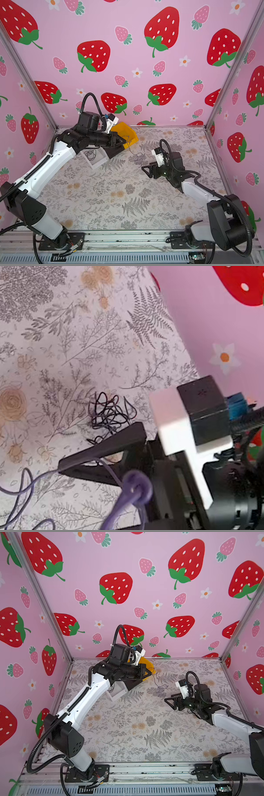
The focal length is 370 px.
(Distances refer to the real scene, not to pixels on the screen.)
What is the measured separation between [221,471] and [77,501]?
0.704ft

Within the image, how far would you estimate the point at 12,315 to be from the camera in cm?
45.5

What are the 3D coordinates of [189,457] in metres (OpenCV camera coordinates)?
(0.036, 0.037, 0.248)

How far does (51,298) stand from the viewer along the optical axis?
0.506 m

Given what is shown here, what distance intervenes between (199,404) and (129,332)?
393 millimetres

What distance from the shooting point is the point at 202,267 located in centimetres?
69.2

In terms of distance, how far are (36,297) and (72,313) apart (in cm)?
5.7

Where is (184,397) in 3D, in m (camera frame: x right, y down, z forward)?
(0.032, -0.001, 0.235)

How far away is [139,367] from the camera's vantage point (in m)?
0.599

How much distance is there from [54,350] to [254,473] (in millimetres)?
296

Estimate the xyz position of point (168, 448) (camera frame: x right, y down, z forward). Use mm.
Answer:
(22, 30, 238)

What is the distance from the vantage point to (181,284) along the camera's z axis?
0.731 metres

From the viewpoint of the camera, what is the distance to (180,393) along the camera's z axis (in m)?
0.238

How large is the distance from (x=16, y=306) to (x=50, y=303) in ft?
0.179

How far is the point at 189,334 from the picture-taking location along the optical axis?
767mm

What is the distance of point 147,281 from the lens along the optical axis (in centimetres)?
67.3

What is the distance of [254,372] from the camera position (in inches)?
28.29
